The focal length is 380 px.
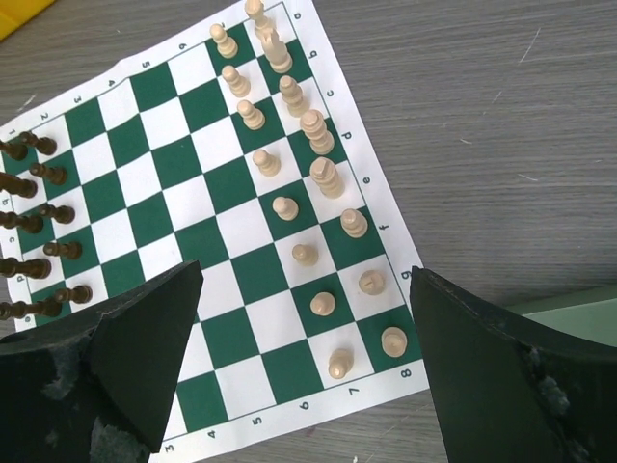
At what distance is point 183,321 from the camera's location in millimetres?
134

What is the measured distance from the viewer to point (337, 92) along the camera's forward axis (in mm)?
287

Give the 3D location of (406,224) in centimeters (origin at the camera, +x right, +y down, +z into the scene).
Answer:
(6.8, -0.5, 26.5)

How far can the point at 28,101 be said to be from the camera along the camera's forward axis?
0.353m

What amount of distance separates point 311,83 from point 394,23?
0.077 meters

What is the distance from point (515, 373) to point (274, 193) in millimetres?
230

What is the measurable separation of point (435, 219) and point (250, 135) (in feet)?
0.506

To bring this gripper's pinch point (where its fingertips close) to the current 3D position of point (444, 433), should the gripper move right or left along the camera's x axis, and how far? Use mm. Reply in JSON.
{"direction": "right", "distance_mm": 44}

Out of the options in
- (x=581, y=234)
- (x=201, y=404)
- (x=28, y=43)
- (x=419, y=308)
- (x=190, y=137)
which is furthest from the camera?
(x=28, y=43)

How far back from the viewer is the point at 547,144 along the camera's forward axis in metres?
0.252

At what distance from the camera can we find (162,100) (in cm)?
32.0

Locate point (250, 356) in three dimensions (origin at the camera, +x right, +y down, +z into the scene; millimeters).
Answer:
(-44, 91, 275)

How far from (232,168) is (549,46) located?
0.799 feet

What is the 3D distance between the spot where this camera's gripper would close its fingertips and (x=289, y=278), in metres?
0.129

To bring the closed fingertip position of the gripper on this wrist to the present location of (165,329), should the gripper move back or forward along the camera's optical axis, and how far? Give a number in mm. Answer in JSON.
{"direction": "back", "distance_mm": 33}

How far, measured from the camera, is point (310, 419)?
26.0 centimetres

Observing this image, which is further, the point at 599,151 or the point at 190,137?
the point at 190,137

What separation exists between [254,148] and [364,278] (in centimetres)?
13.3

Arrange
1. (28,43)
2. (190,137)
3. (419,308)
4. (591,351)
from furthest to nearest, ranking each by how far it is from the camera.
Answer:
(28,43) > (190,137) > (419,308) > (591,351)

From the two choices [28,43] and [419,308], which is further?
[28,43]

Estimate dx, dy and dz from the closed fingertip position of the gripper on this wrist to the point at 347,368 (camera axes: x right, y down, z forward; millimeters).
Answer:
(28, 74, 101)

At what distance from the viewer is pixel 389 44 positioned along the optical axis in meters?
0.284

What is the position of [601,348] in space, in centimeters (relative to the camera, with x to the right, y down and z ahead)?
(5.6, 2.2, 7.1)

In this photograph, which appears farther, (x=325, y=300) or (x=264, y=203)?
(x=264, y=203)

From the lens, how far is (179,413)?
0.921 feet

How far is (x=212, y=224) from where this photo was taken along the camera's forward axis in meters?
0.295

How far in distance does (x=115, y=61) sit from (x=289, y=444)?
1.154 feet
